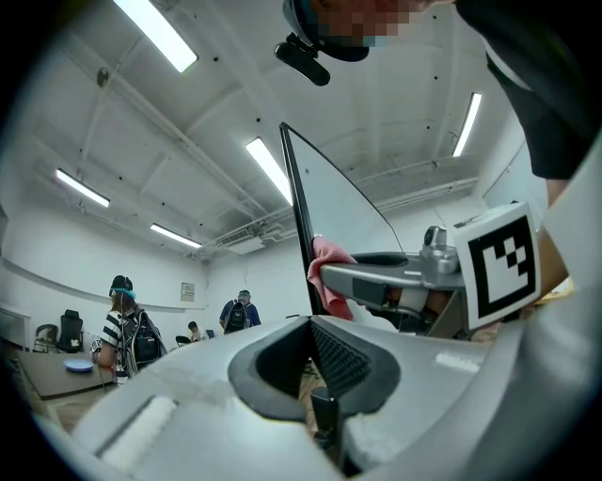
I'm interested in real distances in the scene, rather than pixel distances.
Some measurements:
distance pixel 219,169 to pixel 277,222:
157 centimetres
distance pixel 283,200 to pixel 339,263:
315 centimetres
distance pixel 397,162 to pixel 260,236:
352 centimetres
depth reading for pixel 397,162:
257 centimetres
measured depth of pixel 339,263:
15 centimetres
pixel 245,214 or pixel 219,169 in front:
pixel 219,169
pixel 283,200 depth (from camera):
309 centimetres
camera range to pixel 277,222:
310 centimetres
